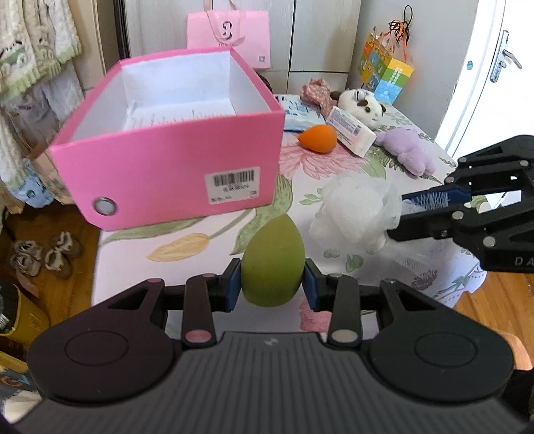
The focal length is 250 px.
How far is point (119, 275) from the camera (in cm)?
19.6
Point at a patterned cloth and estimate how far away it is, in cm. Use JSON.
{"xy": [128, 253], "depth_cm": 21.2}
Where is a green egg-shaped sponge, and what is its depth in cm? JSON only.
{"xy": [273, 258], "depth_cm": 12.3}
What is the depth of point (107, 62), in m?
0.84
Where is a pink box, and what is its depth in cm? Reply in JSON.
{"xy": [179, 134], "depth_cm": 17.4}
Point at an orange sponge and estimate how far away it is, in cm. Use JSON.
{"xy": [321, 138], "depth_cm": 32.7}
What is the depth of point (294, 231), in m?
0.13
